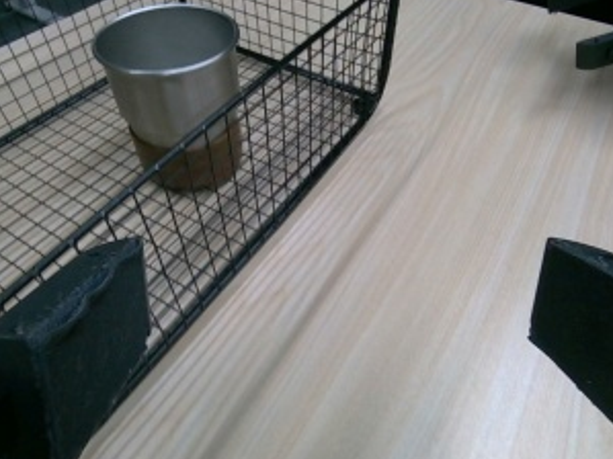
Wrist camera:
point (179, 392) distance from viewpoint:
211 mm
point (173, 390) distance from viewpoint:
211 mm
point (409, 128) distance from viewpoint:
346 mm
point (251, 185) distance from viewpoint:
298 mm
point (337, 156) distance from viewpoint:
314 mm
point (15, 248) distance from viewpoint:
256 mm
